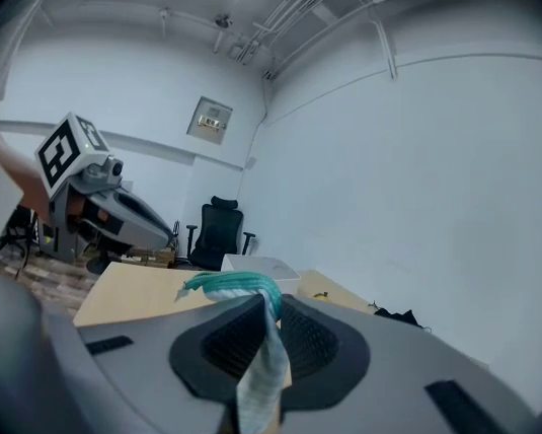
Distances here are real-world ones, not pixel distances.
Please compute the straight-line distance between the spot at pixel column 310, row 155 and the spot at pixel column 249, row 177. No need to be exact. Answer in a sentence.
The distance is about 102 cm.
Is distance camera to the spot at pixel column 184, row 273 smaller than 100 cm?
yes
What's the distance to the spot at pixel column 247, row 139 from the camera position? No need to be exact. Tell me briefly.
Around 196 cm.
Give me the range from the camera to the spot at pixel column 310, row 155. No need to be exact. Tell me briefly.
About 110 cm.
Which one's nearer, the spot at pixel column 410, row 226 or the spot at pixel column 249, row 177? Answer in a sentence.
The spot at pixel column 410, row 226 sits closer.
